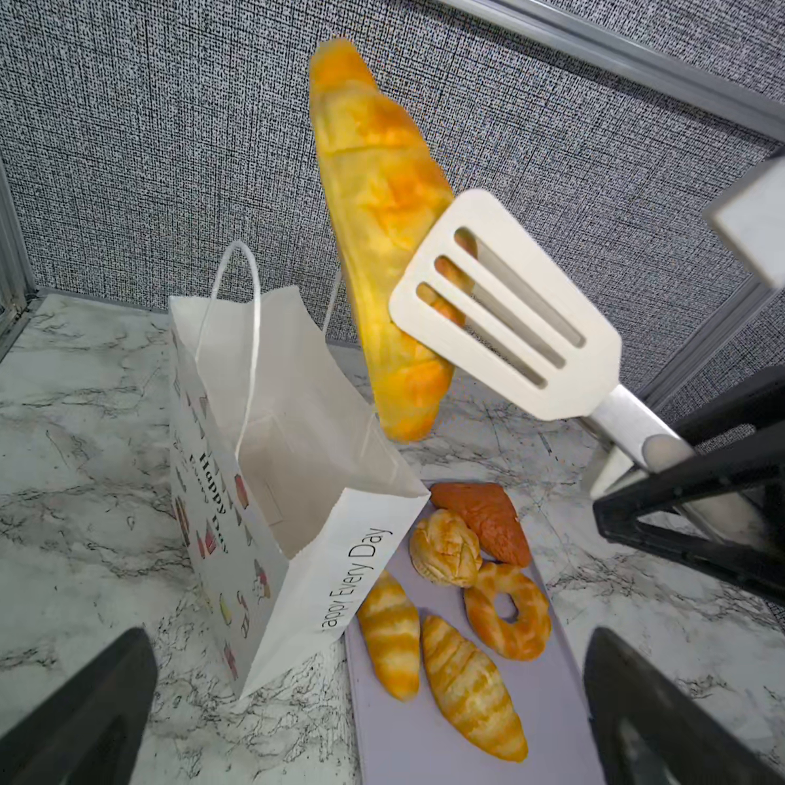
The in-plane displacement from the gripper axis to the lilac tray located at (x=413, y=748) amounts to 0.049 meters right and 0.376 meters down.
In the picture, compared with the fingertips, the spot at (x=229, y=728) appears lower.
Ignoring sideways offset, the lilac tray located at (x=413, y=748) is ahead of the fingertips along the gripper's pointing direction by 0.173 meters.
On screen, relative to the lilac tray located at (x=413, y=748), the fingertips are higher.
